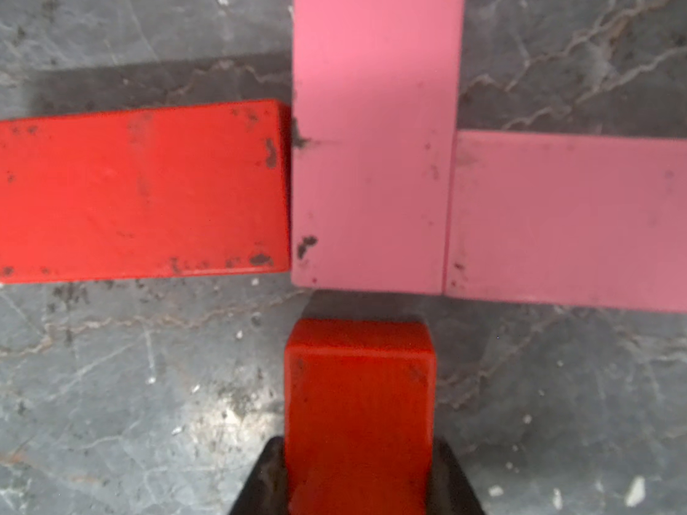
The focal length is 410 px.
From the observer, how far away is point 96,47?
8.8 cm

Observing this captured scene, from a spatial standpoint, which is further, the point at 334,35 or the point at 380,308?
the point at 380,308

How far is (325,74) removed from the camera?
0.071 meters

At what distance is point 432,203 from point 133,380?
8.3 cm

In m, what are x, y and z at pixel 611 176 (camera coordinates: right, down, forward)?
(0.047, -0.013, 0.070)

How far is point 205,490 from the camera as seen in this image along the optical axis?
0.111 meters

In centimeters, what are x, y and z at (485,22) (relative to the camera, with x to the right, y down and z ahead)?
(2.9, -4.4, 7.8)

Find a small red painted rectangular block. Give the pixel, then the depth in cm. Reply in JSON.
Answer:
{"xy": [356, 413], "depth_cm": 8.4}

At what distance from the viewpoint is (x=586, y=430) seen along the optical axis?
3.79 inches

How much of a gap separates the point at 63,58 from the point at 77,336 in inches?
2.37

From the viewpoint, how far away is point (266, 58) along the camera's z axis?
0.278 ft

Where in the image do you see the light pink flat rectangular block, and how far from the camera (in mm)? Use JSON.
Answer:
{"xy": [375, 108], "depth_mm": 71}

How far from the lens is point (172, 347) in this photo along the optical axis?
0.337 ft

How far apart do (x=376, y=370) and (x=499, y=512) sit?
53 millimetres

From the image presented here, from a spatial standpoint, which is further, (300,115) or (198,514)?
(198,514)

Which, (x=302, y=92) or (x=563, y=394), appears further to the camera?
(x=563, y=394)

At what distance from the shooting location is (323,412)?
84 millimetres

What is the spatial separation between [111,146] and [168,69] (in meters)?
0.021

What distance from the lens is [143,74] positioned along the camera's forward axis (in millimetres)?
88
